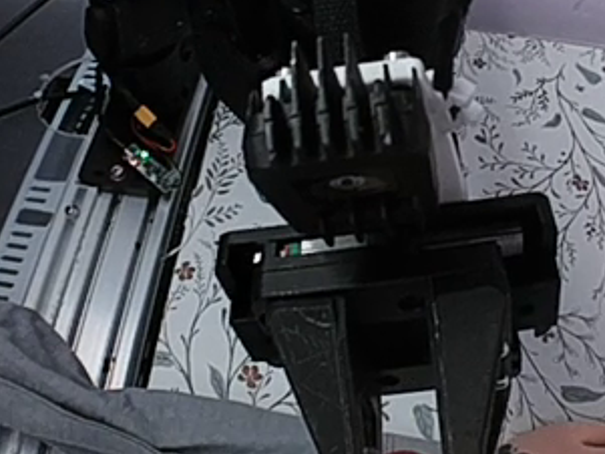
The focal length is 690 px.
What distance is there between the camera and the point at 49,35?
2.076 ft

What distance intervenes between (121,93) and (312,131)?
41.7cm

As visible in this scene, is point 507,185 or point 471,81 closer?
point 507,185

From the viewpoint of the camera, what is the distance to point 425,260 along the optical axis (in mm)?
185

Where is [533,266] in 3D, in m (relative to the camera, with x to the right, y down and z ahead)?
(0.067, 0.012, 0.193)

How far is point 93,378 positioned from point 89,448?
7.3 cm

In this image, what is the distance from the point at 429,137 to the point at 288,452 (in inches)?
11.22

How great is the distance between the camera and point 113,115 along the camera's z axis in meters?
0.533

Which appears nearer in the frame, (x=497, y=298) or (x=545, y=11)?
(x=497, y=298)

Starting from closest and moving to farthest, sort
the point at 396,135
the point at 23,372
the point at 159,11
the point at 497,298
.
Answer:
the point at 396,135, the point at 497,298, the point at 23,372, the point at 159,11

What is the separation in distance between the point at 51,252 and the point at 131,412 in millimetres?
172

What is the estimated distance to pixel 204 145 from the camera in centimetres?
55.8

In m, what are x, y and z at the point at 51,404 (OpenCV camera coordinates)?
(-0.143, 0.101, 0.363)

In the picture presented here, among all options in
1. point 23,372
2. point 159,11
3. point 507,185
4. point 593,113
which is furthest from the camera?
point 593,113

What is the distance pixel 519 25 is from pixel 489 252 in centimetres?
61.7

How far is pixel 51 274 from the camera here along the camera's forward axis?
0.480 meters

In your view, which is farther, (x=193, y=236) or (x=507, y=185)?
(x=507, y=185)

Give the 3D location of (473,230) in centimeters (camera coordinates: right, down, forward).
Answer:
(4.9, 0.1, 19.2)

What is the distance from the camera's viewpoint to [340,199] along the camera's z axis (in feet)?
0.474

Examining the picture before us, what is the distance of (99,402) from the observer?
0.366m

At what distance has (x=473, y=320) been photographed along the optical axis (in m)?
0.172

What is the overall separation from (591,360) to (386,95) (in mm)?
394

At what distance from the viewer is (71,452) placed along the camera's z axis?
38.7cm
